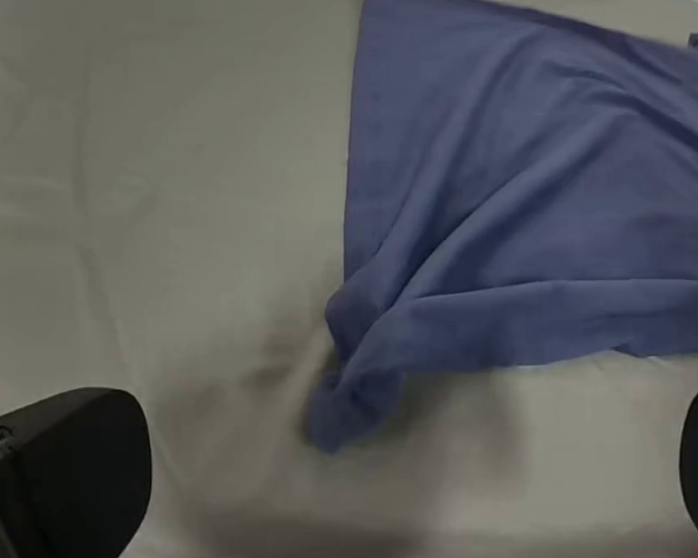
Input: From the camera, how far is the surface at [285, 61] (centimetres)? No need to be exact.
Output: Estimated at 47 cm.
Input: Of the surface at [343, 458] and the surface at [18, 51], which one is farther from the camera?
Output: The surface at [18, 51], I'd say.
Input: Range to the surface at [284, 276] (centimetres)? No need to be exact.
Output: It's 31 cm away.
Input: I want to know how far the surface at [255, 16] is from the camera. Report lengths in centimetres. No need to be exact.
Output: Roughly 52 cm from the viewpoint.
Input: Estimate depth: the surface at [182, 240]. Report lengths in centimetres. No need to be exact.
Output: Looks like 32 cm.
